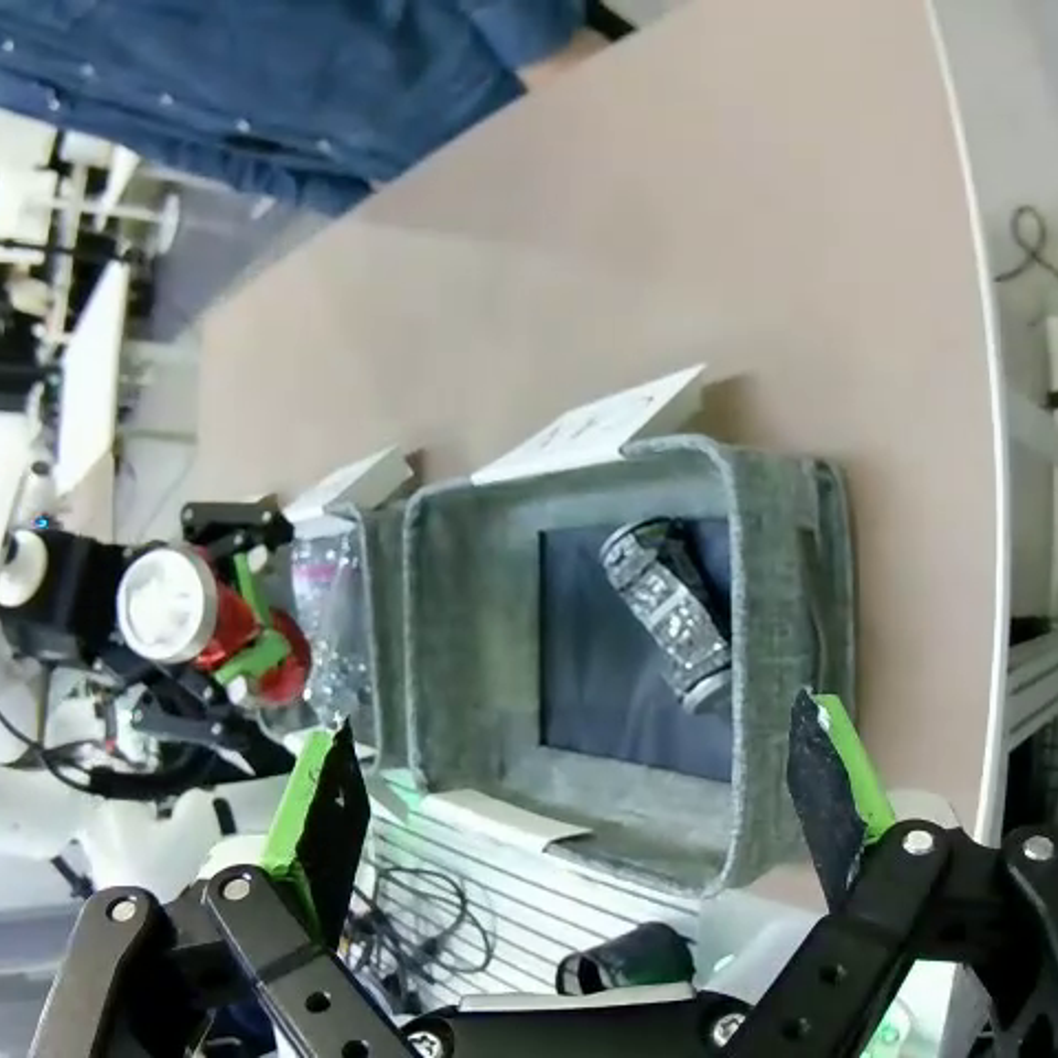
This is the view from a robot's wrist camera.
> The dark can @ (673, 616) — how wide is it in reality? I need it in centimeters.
4.1cm.
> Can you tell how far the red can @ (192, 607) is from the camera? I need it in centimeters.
34.3cm.
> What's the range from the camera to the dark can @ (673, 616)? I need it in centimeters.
45.0cm.
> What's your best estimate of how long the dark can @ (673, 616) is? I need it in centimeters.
11.6cm.
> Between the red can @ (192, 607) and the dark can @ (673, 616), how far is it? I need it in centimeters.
25.7cm.
